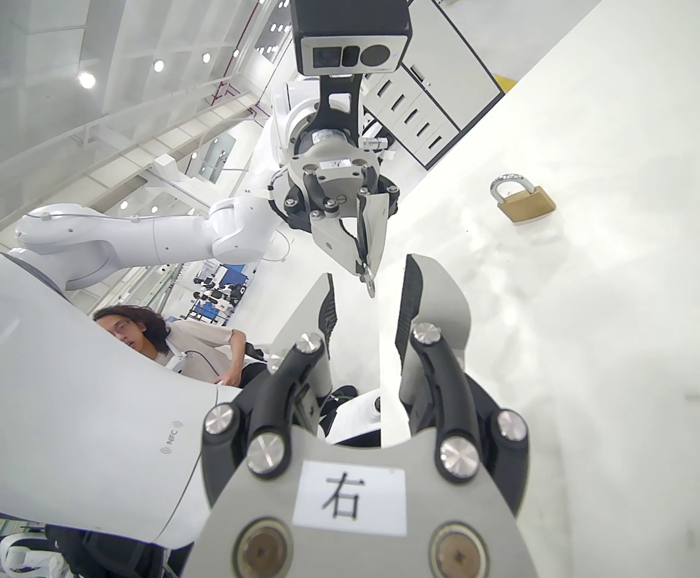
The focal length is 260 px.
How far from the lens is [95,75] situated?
2912mm

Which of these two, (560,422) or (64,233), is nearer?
(560,422)

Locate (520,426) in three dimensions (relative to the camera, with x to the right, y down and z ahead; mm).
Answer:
(45, 39, 66)

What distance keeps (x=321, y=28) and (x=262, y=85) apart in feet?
21.977

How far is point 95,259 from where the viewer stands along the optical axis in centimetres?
43.5

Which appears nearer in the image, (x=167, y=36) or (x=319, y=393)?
(x=319, y=393)

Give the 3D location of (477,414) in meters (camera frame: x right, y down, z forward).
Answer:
(0.035, 0.038, 0.071)

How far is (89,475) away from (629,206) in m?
0.592

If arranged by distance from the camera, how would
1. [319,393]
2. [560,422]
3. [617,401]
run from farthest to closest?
[560,422], [617,401], [319,393]

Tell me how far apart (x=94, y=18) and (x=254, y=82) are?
3175mm

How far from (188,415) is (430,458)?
1.347 ft

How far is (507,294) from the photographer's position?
0.252m

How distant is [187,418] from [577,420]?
428mm

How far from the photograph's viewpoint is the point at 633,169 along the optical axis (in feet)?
0.667

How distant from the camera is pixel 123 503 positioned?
0.909 feet

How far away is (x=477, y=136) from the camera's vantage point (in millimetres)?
435

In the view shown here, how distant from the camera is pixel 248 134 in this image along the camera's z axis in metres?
5.408

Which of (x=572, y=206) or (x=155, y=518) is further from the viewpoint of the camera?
(x=155, y=518)

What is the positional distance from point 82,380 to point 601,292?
531 millimetres

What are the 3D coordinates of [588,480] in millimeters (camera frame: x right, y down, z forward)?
(142, 121, 140)

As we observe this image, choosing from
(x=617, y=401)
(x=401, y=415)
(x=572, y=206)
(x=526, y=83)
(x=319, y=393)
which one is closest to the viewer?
(x=319, y=393)

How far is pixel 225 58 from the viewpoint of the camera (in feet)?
16.180

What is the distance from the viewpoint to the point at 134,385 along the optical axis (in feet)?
1.097
